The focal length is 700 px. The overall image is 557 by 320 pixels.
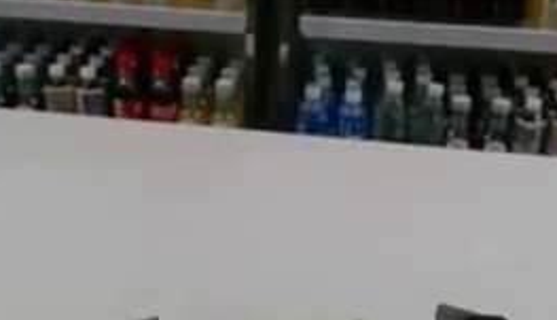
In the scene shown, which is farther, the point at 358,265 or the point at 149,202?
the point at 149,202

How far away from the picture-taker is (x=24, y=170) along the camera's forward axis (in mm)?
614

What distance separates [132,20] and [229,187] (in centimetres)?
89.7

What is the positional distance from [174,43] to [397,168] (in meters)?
1.025

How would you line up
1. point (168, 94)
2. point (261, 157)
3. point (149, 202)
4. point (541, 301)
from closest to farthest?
point (541, 301) < point (149, 202) < point (261, 157) < point (168, 94)

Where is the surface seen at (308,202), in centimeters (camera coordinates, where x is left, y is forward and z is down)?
(-2.5, 59.0, 3.6)

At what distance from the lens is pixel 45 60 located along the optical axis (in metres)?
1.582

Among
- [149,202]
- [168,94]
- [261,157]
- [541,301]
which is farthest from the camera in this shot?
[168,94]

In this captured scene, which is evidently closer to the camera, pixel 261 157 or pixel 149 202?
pixel 149 202

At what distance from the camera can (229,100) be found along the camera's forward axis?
147.8 centimetres

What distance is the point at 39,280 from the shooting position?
1.573 ft

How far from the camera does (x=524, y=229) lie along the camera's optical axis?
1.850 ft

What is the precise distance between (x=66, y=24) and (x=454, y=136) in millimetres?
948

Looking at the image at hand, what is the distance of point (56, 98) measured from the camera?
1499 millimetres

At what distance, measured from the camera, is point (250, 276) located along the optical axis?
49.5cm

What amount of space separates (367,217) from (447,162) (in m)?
0.137

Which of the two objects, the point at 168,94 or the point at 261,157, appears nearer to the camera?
the point at 261,157

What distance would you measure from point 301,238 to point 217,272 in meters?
0.078

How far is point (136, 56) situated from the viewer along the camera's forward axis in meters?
1.508

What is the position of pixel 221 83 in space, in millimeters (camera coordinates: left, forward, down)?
(119, 1474, -158)

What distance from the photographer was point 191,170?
2.060 feet

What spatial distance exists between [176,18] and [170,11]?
1.7cm

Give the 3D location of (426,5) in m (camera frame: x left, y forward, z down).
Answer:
(-0.290, 1.378, -0.302)
